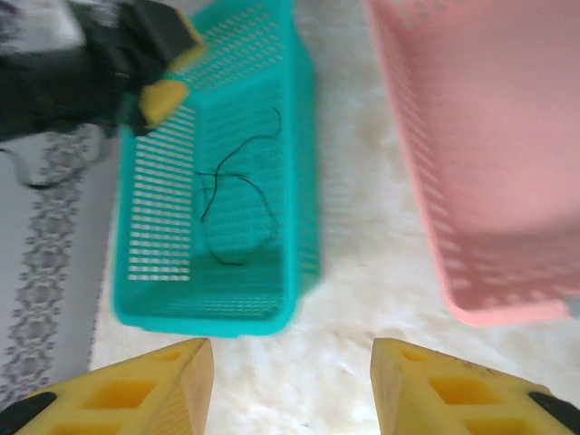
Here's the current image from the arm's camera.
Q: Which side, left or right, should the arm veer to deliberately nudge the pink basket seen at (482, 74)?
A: right
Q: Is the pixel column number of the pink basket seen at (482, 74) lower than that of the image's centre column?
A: no
